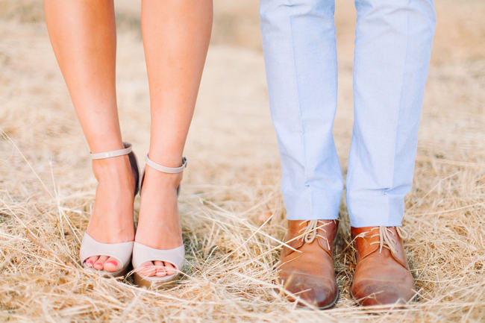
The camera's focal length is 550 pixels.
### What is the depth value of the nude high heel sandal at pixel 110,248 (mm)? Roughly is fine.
881 mm.

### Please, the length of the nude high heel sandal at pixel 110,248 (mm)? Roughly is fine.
217 mm.

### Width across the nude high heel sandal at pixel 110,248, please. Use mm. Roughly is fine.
74 mm.

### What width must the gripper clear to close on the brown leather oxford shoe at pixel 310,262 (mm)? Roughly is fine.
91 mm.

